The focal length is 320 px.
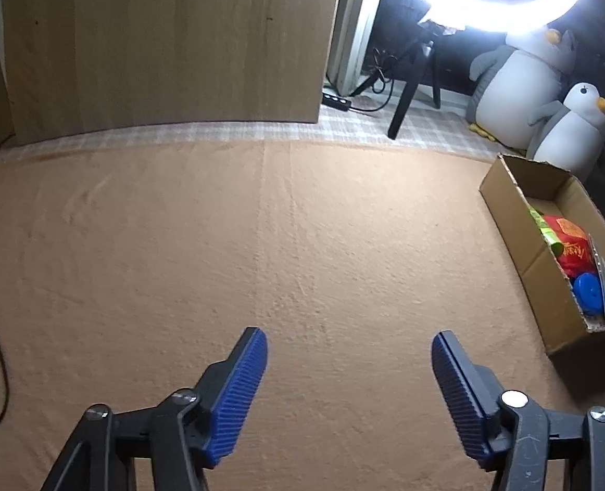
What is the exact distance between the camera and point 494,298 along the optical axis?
0.943ft

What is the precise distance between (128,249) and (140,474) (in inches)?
8.12

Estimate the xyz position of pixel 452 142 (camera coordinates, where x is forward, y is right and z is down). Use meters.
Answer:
(0.468, 0.243, -0.173)

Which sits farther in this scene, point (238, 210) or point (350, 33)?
point (350, 33)

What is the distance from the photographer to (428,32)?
37.0 cm

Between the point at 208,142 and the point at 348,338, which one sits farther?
the point at 208,142

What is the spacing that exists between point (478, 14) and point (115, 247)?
525 mm

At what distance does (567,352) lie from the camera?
247 millimetres

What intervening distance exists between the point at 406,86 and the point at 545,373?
420 mm

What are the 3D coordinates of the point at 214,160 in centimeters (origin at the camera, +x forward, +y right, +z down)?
(37.4, -11.0, -10.2)

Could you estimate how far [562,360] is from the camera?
242 millimetres

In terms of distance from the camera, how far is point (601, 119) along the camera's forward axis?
293mm

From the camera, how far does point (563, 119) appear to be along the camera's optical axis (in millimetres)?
342

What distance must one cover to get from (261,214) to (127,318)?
169 millimetres

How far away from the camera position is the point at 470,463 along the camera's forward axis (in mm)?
187

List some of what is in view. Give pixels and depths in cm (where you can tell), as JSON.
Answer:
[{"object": "bare cloth", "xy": [244, 258], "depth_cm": 29.4}, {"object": "black cable", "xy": [7, 377]}, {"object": "wooden panel", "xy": [166, 14], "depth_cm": 31.2}]

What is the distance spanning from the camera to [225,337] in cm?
24.7

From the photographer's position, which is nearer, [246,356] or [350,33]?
[246,356]
